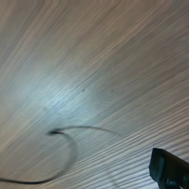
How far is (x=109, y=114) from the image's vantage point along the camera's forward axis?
0.310 m

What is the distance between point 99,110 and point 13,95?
212mm

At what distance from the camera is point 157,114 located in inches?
11.14

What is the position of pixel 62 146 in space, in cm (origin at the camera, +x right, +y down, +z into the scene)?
(-7.1, 11.3, 36.5)

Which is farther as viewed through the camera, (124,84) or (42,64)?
(42,64)

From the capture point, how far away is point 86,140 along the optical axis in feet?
1.114

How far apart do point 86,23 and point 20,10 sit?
147mm

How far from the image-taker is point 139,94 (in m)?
0.284

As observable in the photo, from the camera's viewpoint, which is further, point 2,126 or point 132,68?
point 2,126

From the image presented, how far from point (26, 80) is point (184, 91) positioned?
0.294 meters

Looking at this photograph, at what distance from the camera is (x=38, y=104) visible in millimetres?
361

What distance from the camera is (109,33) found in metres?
0.277

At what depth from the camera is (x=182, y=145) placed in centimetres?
28.1

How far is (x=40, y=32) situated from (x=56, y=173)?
1.028 feet

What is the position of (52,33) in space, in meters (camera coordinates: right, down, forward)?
(-0.078, -0.115, 0.311)

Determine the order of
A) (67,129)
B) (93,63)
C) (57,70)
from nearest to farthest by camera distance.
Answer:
(93,63) < (57,70) < (67,129)

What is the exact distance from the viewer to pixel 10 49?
35.3 centimetres
